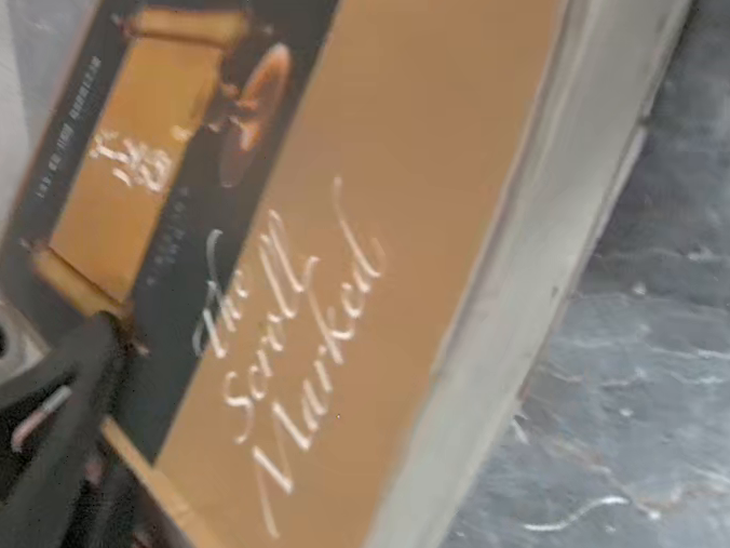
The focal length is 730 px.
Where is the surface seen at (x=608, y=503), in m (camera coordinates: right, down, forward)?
(0.050, 0.048, 0.203)

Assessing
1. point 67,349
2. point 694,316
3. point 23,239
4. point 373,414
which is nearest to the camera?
point 373,414

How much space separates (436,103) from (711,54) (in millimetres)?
46

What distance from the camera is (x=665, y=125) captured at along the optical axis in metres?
0.167

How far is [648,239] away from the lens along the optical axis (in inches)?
6.96

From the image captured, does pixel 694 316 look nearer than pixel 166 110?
Yes

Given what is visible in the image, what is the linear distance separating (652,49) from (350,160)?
5.6 centimetres

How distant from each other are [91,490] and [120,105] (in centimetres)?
12.4

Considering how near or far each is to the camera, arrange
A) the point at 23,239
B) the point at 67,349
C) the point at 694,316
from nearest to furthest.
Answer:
the point at 694,316
the point at 67,349
the point at 23,239

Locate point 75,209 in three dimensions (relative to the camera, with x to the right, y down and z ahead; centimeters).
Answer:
(-10.6, -2.2, 25.4)

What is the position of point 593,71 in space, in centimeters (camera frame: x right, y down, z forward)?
(3.6, -3.3, 14.6)

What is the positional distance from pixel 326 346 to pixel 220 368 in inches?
1.41

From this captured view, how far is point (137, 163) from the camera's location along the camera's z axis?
0.231 metres

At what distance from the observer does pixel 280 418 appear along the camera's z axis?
0.166m

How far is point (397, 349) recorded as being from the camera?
148 mm

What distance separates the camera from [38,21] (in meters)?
0.409

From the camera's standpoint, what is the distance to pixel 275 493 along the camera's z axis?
0.161 meters

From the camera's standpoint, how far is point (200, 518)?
0.575 feet

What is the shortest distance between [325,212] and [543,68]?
0.052m

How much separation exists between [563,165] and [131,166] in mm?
138

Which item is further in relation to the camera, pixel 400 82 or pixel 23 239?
pixel 23 239

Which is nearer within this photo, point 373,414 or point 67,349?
point 373,414

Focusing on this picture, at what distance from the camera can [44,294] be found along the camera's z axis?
25.2 centimetres
